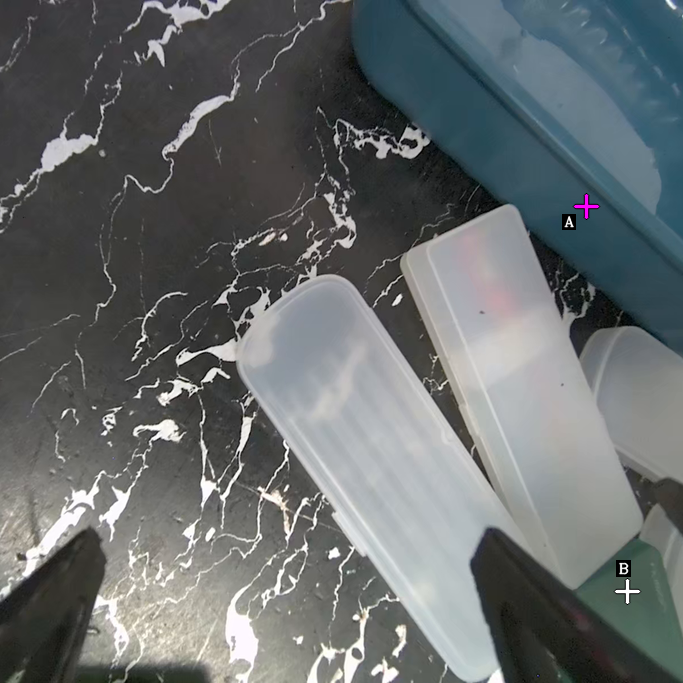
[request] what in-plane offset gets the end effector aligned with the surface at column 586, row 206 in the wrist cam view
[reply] 14.8 cm right, 5.4 cm up
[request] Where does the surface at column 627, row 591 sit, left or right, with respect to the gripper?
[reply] Right
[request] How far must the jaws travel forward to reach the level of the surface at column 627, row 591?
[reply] Roughly 7.1 cm
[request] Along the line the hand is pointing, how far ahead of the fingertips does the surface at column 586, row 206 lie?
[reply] Roughly 13.6 cm
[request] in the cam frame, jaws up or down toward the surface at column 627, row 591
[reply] Down
